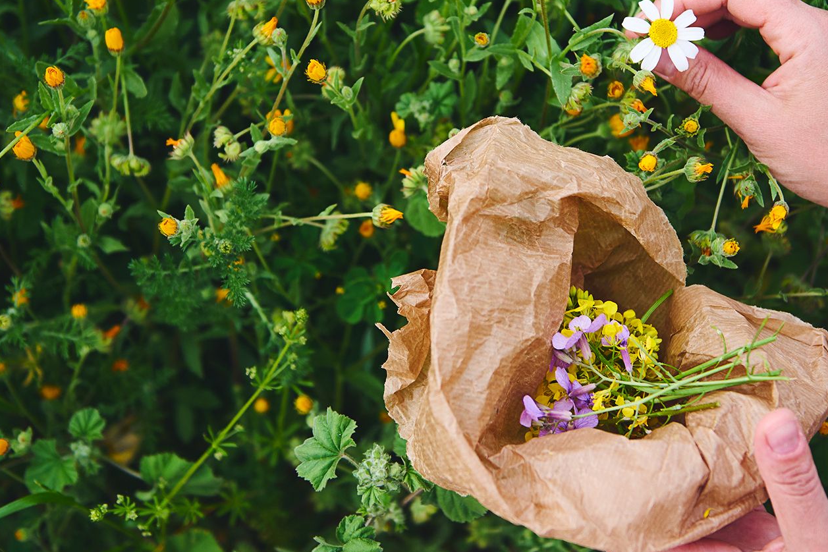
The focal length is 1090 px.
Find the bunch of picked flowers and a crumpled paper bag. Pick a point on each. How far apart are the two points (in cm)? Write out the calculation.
Bunch of picked flowers: at (624, 372), depth ~ 53.6 cm
Crumpled paper bag: at (512, 327), depth ~ 49.8 cm
Offset across the image ~ 5.9 cm
Depth offset = 53.6 - 49.8 = 3.8 cm
Straight-line distance = sqrt(offset across the image**2 + depth offset**2) = sqrt(5.9**2 + 3.8**2) = 7.0 cm
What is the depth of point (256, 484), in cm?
72.5
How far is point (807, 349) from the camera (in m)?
0.54
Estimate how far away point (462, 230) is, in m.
0.49
